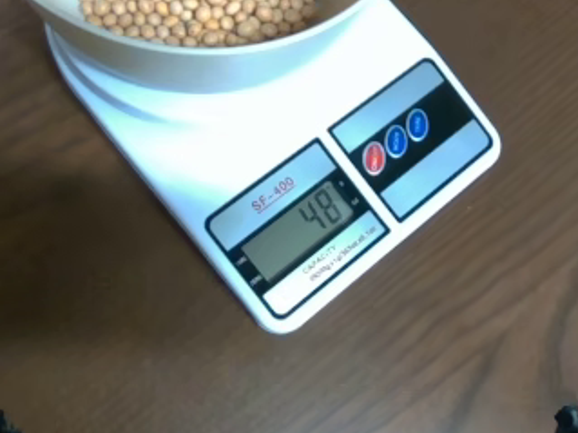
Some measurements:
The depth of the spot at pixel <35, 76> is 0.291m.
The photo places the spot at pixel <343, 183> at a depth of 0.275m.
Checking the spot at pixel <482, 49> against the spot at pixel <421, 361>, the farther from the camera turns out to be the spot at pixel <482, 49>.
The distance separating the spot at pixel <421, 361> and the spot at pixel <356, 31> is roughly 0.163m.
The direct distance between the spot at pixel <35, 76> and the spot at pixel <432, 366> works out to 0.238m.
